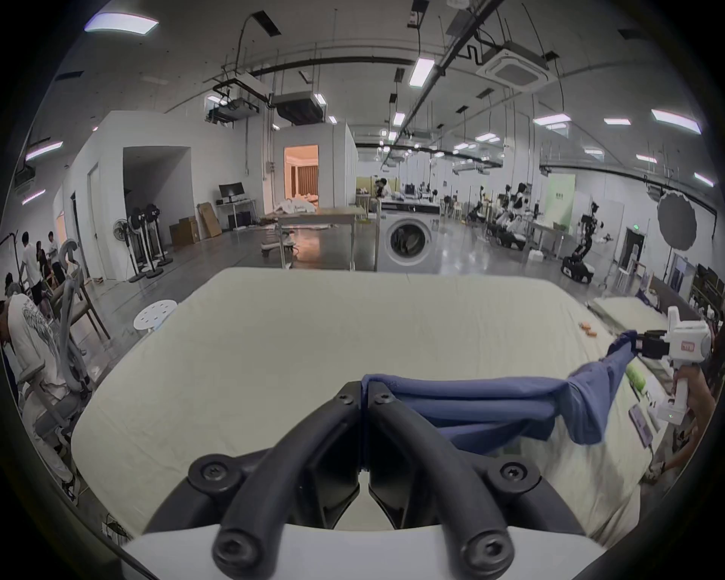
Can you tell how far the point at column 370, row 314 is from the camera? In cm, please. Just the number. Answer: 71.6
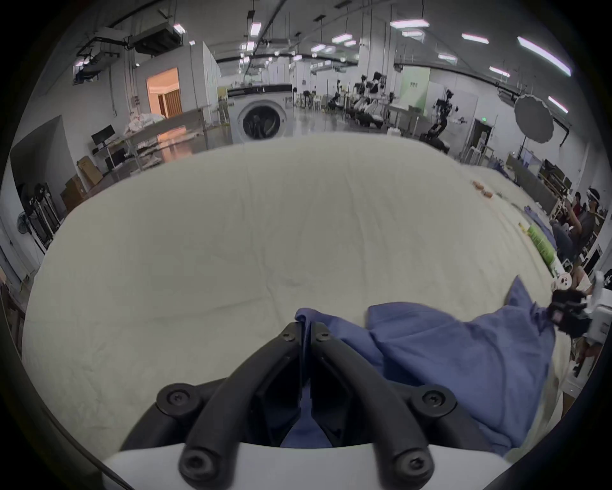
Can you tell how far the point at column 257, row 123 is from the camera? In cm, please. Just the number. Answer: 145.6
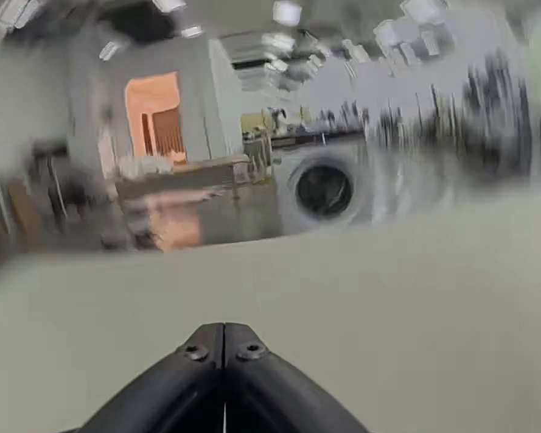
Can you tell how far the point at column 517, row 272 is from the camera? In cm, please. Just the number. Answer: 53.1
